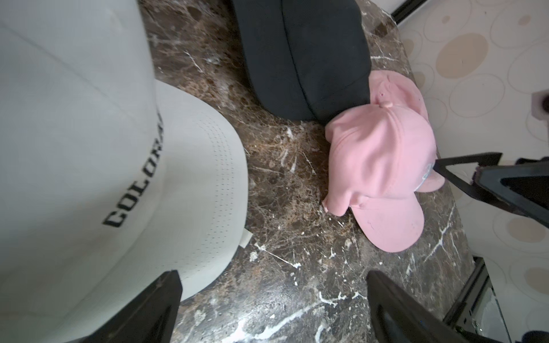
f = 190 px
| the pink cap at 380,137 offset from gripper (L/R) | right 12.1cm |
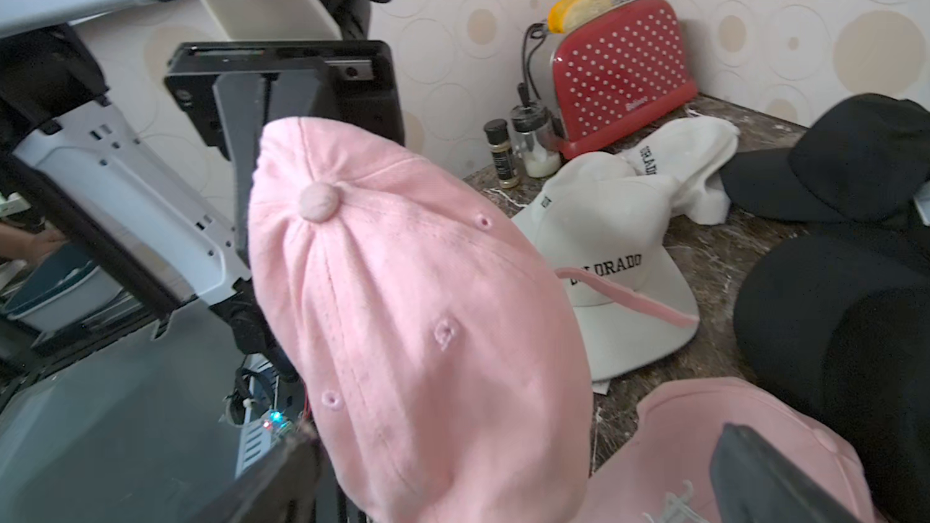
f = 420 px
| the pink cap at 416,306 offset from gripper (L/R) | left 3.7cm |
